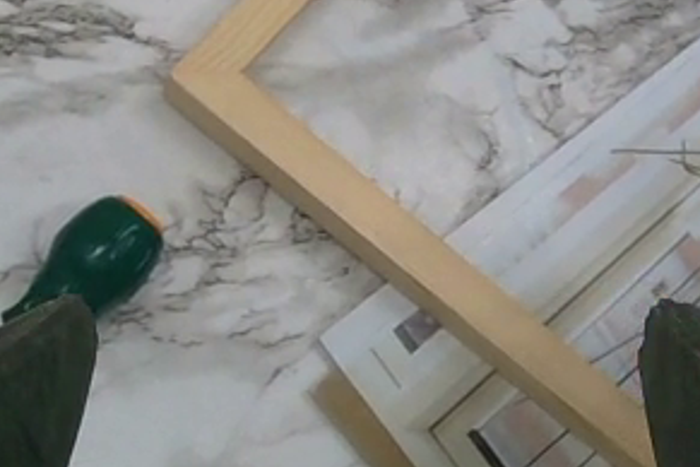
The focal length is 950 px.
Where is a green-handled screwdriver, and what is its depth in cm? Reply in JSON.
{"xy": [102, 256], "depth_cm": 31.9}
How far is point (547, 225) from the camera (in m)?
0.417
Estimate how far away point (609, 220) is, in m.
0.430
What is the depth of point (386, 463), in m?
0.363
